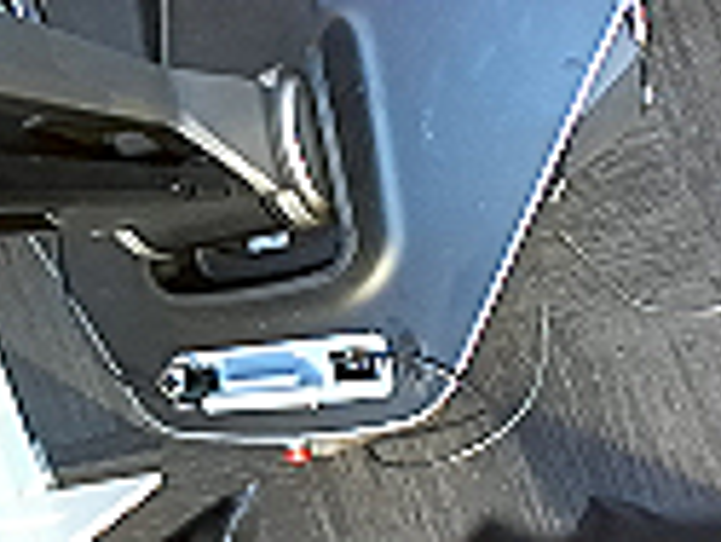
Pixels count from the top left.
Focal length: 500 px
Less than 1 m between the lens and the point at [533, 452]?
Yes
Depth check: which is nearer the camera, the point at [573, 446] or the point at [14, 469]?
Of the point at [573, 446] and the point at [14, 469], the shallower in depth is the point at [573, 446].
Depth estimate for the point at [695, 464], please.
In camera coordinates, the point at [695, 464] has a depth of 0.665 m.
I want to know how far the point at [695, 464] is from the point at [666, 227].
A string stretched from the point at [695, 464] to the point at [666, 227] would measure 0.307 m.
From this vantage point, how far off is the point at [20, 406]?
The distance from the camera to the point at [20, 406] is 0.991 m.
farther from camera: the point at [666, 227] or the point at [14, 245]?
Between the point at [666, 227] and the point at [14, 245], the greater distance from the camera belongs to the point at [14, 245].
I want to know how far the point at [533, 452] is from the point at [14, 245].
The estimated distance from the point at [14, 245] to the point at [533, 452] is 0.962 m.
